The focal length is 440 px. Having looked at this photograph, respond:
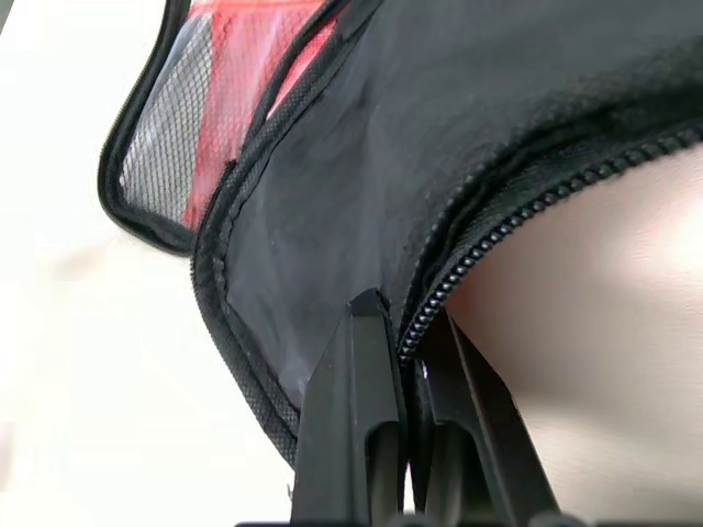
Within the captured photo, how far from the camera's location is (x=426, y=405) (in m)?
0.063

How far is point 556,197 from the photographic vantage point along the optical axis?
6.1cm

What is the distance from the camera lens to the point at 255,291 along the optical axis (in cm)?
14.8

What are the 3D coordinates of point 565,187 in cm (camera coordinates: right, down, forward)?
(3.0, -1.1, 6.1)

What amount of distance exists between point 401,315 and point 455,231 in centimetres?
1.7

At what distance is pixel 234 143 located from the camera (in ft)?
0.594

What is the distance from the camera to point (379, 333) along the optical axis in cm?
7.1

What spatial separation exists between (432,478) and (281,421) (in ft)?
0.217

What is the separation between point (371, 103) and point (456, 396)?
0.105 metres

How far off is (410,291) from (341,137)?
0.087 m

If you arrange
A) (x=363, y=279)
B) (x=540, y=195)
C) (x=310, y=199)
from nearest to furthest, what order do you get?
(x=540, y=195), (x=363, y=279), (x=310, y=199)

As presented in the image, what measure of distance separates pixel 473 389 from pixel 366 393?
1.6 cm

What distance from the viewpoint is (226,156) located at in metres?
0.183

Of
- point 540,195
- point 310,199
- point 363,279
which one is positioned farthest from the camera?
point 310,199

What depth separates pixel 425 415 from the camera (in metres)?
0.063

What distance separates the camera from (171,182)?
19.5cm

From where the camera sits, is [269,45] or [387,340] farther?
[269,45]

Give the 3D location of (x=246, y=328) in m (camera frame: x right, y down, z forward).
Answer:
(-0.036, 0.022, 0.146)

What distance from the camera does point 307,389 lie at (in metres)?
0.065

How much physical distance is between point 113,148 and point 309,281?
146 mm

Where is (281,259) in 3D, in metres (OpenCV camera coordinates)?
(-0.023, -0.001, 0.140)

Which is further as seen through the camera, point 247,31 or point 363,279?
point 247,31

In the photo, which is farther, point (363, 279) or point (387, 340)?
point (363, 279)
